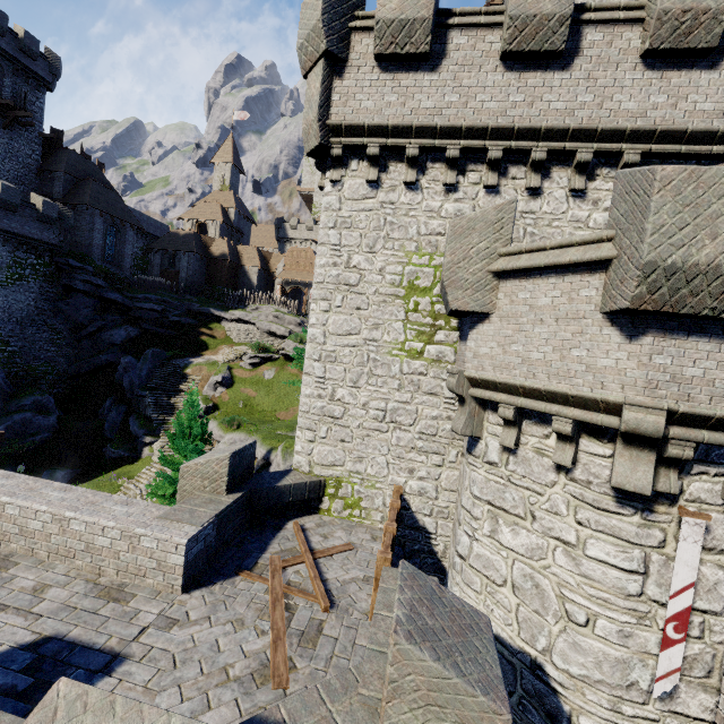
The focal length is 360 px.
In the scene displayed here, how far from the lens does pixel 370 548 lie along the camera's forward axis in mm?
8742

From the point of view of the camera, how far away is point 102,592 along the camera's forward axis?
6355mm

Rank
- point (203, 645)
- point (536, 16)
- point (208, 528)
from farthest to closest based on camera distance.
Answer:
1. point (536, 16)
2. point (208, 528)
3. point (203, 645)

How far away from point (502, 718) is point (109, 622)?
585 centimetres

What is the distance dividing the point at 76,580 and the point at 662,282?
10458mm

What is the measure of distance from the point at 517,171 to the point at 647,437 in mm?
6951

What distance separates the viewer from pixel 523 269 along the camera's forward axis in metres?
6.65

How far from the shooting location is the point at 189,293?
46.8m

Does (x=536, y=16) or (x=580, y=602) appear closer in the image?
(x=580, y=602)

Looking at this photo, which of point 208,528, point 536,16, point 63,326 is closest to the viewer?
point 208,528

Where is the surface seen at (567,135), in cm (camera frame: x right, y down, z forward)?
(479, -529, 845)

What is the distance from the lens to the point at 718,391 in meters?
4.97

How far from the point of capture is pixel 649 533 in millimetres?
5613

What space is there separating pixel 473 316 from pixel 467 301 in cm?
48

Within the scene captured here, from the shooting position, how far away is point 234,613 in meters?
6.21

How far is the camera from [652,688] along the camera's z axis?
5668 millimetres

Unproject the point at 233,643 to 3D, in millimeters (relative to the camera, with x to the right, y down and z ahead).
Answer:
(-1995, 4368, 5625)

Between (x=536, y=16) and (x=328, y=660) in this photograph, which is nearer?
(x=328, y=660)

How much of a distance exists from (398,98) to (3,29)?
43.9 m

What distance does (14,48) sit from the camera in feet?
105

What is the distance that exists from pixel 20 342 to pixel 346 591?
37310 millimetres

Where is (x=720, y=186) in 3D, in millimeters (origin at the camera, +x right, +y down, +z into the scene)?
(4404, -2164, 4453)

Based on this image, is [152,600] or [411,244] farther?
[411,244]
